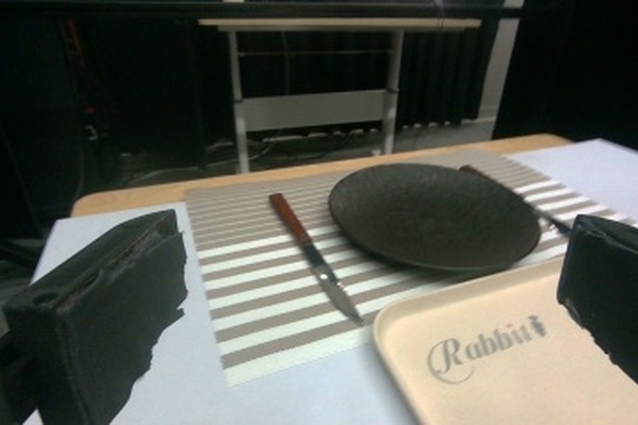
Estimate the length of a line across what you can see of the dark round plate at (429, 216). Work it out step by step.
Actual span ≈ 20.1 cm
Opposite edges: (331, 202), (539, 232)
Apparent span = √((539 − 331)² + (232 − 202)²) = 210 px
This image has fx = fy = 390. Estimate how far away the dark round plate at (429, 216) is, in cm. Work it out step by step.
Depth = focal length × actual span ÷ apparent span = 390 × 20.1 ÷ 210 = 37.3 cm
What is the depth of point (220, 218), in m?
0.401
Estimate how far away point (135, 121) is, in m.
1.783
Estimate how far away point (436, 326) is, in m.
0.278
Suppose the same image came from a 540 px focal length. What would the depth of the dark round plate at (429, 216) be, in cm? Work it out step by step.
Depth = focal length × actual span ÷ apparent span = 540 × 20.1 ÷ 210 = 51.7 cm
